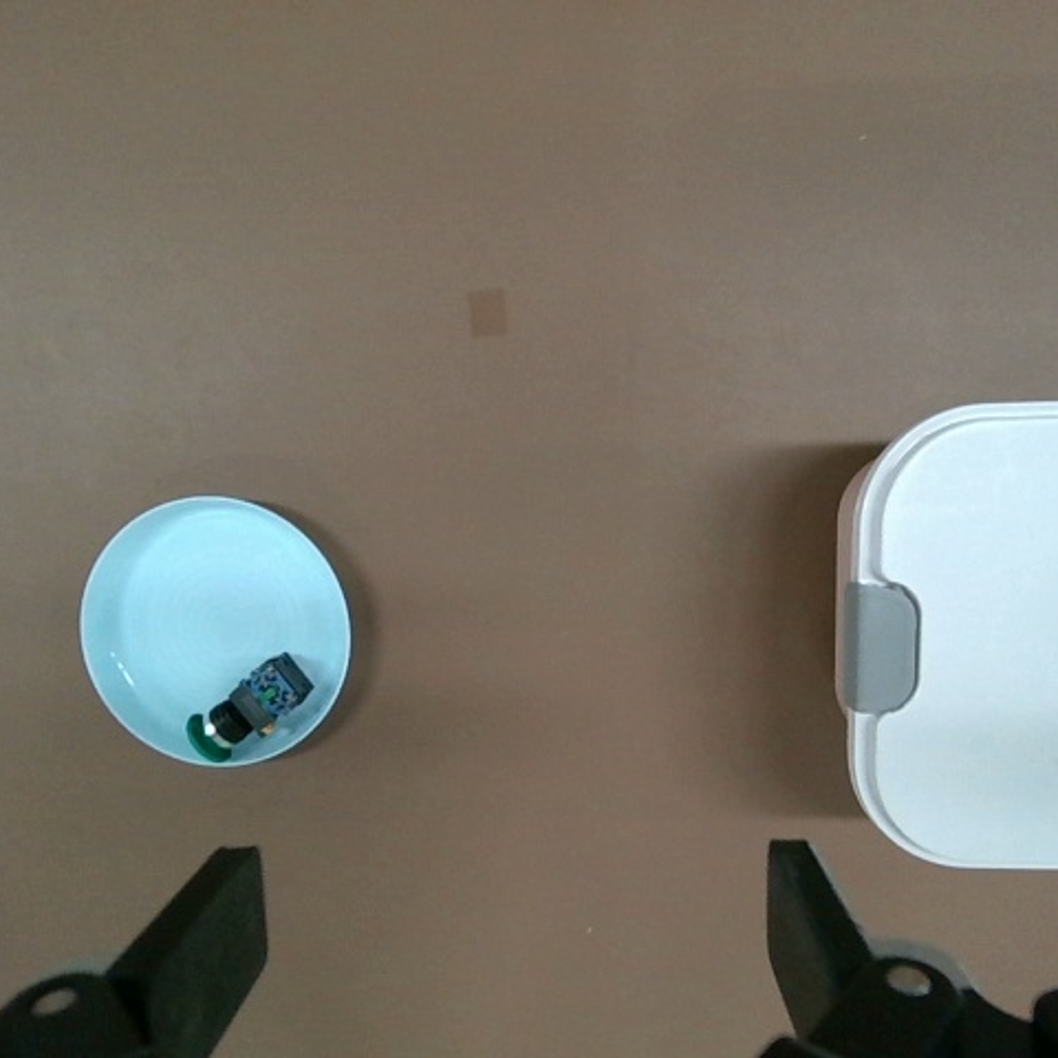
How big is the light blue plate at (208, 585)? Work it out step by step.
Physical size ≈ 18.6 cm
Edge pixels: (117, 534), (312, 729)
Size in the image = √((312 − 117)² + (729 − 534)²) = 276 px
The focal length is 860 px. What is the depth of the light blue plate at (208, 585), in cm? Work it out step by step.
Distance = focal length × physical size / size in the image = 860 × 18.6 / 276 = 58.0 cm
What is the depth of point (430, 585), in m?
0.582
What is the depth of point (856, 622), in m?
0.423
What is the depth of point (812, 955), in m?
0.120
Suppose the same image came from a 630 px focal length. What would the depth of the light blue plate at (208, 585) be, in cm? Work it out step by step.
Distance = focal length × physical size / size in the image = 630 × 18.6 / 276 = 42.5 cm
